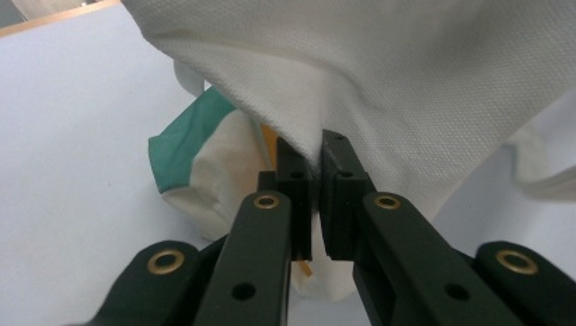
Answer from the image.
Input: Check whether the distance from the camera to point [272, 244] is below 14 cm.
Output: yes
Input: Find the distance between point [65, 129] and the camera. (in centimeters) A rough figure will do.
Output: 23 cm
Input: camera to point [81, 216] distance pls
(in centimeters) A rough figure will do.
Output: 19 cm
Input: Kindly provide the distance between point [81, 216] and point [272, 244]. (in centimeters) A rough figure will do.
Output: 17 cm
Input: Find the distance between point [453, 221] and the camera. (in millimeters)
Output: 197 mm
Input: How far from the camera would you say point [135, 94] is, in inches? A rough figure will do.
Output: 10 in
